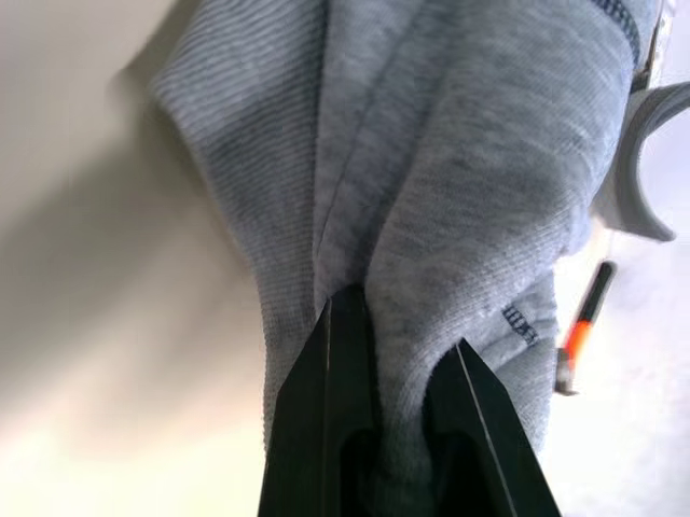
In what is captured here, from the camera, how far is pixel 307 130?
97 mm

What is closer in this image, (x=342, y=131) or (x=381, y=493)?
(x=381, y=493)

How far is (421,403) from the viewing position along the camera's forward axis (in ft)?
0.210

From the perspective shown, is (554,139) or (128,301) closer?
(554,139)

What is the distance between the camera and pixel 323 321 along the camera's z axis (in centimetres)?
7.3

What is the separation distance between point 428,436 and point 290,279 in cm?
5.1

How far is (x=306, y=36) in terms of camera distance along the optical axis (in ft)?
0.304

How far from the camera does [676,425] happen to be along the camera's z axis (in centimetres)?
55.3

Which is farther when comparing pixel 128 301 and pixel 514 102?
pixel 128 301

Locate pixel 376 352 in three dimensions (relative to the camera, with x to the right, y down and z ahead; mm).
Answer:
(6, 15, 68)

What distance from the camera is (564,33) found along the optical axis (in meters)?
0.092

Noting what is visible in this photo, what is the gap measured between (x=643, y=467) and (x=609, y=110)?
0.676 meters

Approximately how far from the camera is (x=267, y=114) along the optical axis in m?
0.094

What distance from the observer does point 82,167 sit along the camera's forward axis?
103 millimetres

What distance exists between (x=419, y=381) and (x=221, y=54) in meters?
0.074

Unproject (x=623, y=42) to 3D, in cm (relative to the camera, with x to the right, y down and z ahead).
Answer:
(6.7, -5.1, 9.9)

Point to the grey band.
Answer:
(647, 162)

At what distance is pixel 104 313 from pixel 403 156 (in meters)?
0.091
